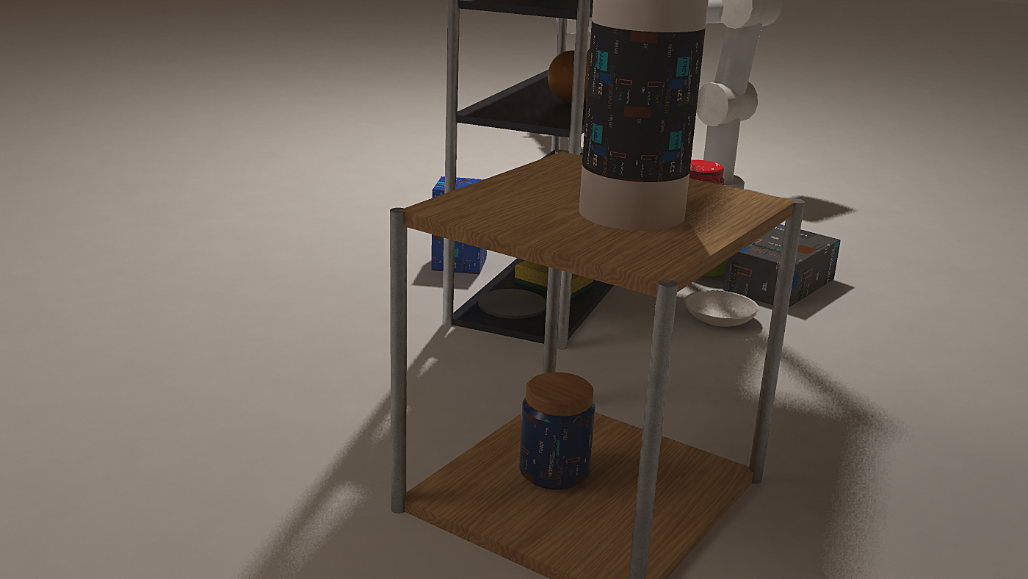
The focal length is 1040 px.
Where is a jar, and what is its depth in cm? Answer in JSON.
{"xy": [556, 430], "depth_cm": 94.8}
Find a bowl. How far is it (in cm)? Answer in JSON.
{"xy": [721, 307], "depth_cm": 142.2}
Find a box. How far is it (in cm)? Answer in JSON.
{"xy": [763, 264], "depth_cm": 144.2}
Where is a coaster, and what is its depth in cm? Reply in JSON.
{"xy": [512, 303], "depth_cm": 138.3}
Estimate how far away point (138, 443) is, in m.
1.047
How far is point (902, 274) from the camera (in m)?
1.585
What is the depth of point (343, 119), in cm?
236.1
